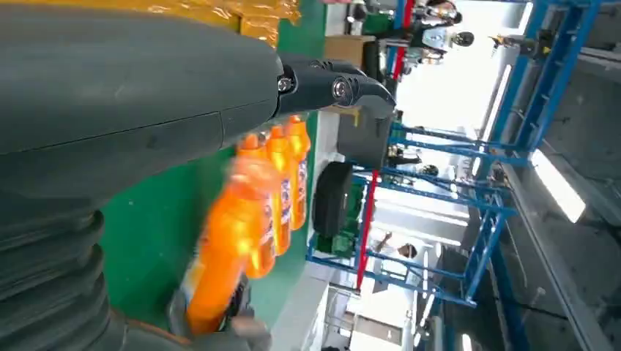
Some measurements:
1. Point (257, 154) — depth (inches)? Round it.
Point (257, 154) sits about 21 in away.
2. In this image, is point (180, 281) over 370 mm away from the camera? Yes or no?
Yes
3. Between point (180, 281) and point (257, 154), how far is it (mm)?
229 mm or so.
